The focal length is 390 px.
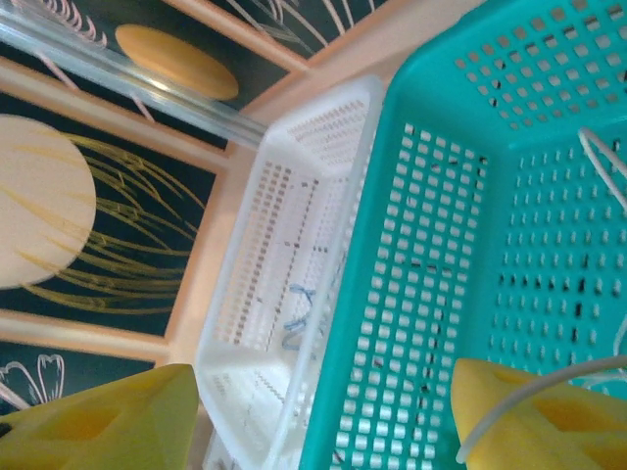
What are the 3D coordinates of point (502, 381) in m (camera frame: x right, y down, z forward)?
(0.038, 0.028, 0.077)

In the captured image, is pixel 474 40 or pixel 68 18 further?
pixel 68 18

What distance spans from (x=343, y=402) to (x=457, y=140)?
20.8cm

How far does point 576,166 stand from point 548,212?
35 millimetres

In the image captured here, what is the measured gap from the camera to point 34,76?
0.568m

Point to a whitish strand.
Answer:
[534, 389]

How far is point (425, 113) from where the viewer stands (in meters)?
0.284

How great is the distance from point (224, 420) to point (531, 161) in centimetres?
35.4

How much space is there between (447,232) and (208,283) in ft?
1.712

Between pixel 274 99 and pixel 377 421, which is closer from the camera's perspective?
pixel 377 421

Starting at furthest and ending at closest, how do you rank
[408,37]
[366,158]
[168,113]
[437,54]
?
[168,113]
[408,37]
[366,158]
[437,54]

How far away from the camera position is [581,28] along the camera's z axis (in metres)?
0.207

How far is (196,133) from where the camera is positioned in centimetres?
68.3

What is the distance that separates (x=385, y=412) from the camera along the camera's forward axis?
0.265m

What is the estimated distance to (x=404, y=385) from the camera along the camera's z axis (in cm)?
27.0

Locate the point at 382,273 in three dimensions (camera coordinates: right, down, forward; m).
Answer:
(0.048, 0.024, 0.269)

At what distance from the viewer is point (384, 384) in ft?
0.864

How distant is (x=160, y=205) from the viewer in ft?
2.181
